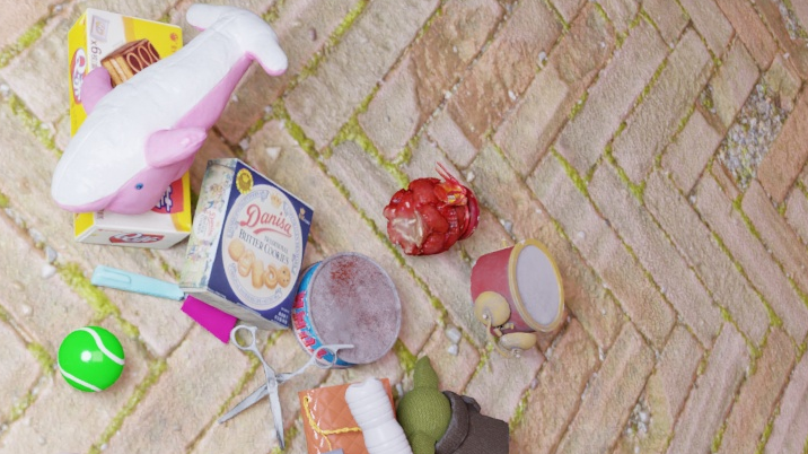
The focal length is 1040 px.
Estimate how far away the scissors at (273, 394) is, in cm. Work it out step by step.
Edges: (232, 328), (350, 349)
Actual size across the view ~ 13.0 cm
Apparent size = sqrt((350 - 232)**2 + (349 - 328)**2) = 120 px
Distance = focal length * actual size / apparent size = 1040 * 13.0 / 120 = 112.7 cm
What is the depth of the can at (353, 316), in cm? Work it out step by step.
Edges: (346, 252), (346, 367)
Actual size across the view ~ 13.2 cm
Apparent size = 367 - 252 = 115 px
Distance = focal length * actual size / apparent size = 1040 * 13.2 / 115 = 119.4 cm
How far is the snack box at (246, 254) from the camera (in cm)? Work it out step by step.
Edges: (263, 174), (230, 314)
Actual size across the view ~ 15.3 cm
Apparent size = sqrt((263 - 230)**2 + (314 - 174)**2) = 144 px
Distance = focal length * actual size / apparent size = 1040 * 15.3 / 144 = 110.5 cm
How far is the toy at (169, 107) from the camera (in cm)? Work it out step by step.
Edges: (248, 11), (56, 204)
Actual size across the view ~ 26.3 cm
Apparent size = sqrt((248 - 56)**2 + (204 - 11)**2) = 272 px
Distance = focal length * actual size / apparent size = 1040 * 26.3 / 272 = 100.6 cm
